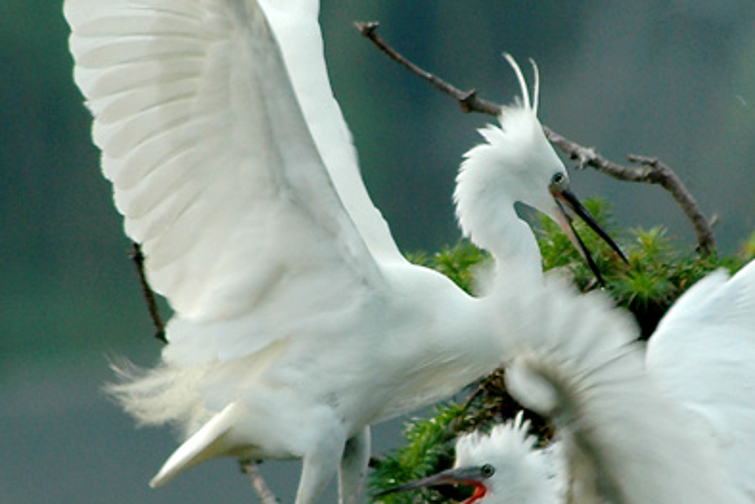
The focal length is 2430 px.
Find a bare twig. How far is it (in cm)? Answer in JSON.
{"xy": [570, 148], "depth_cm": 155.7}
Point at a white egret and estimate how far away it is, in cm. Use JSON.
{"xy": [257, 154], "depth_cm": 141.3}
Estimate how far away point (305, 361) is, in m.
1.491
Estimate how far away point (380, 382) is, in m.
1.515
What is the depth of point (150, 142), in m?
1.410
